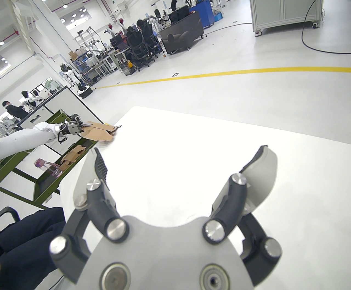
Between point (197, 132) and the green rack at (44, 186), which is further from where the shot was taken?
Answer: the green rack at (44, 186)
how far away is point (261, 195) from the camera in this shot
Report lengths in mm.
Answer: 71 millimetres
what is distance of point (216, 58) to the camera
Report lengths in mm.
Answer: 2357 millimetres
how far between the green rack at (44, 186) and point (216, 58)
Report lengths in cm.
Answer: 292.8 centimetres
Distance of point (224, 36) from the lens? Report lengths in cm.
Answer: 299.8 centimetres
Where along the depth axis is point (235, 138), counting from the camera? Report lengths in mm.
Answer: 360 millimetres
